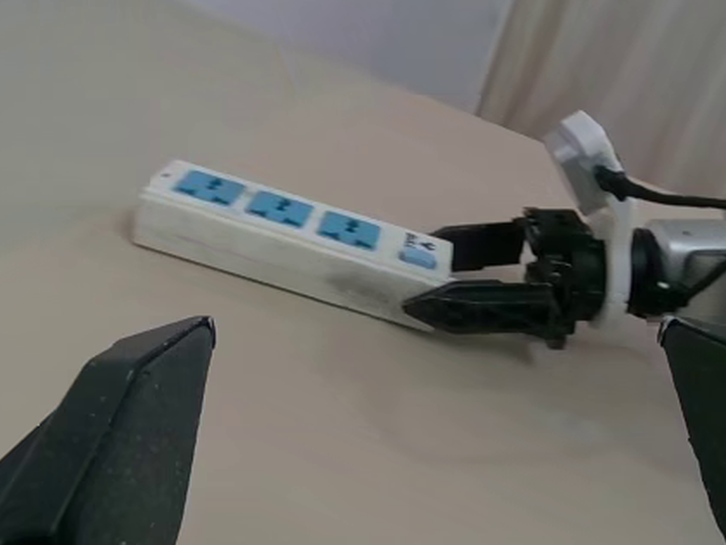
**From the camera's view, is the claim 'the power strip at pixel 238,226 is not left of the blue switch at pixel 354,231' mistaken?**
yes

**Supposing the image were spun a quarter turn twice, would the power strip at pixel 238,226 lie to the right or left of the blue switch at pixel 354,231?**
right

